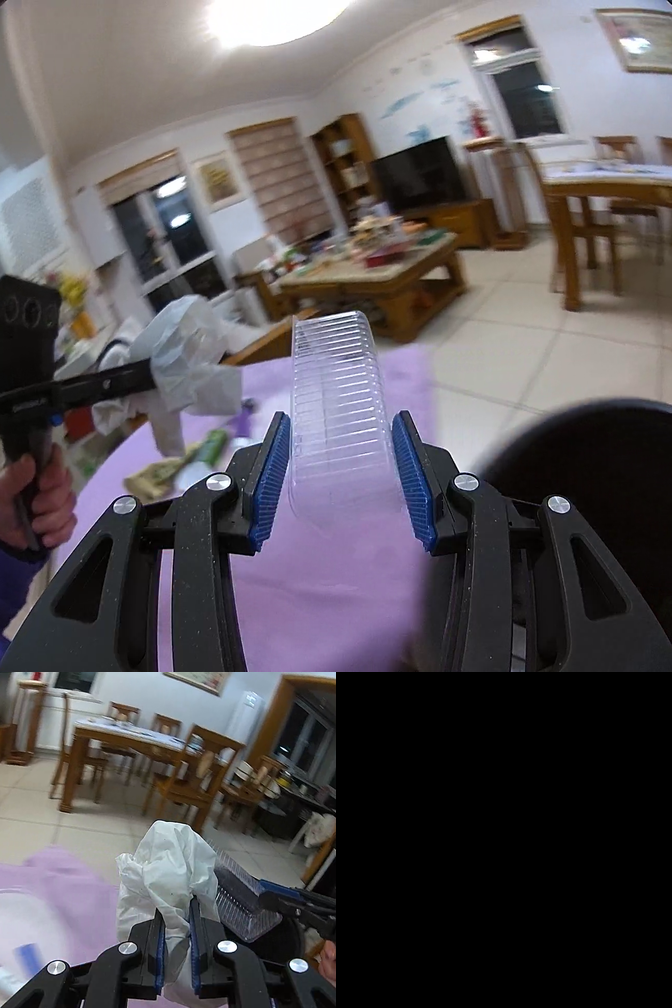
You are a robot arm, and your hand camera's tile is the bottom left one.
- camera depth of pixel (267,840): 10 ft
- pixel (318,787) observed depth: 14 ft
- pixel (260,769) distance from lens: 9 ft
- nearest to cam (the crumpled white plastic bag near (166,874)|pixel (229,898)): the crumpled white plastic bag near (166,874)
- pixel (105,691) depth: 9 ft
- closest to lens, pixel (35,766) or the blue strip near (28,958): the blue strip near (28,958)
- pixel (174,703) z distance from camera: 10 ft
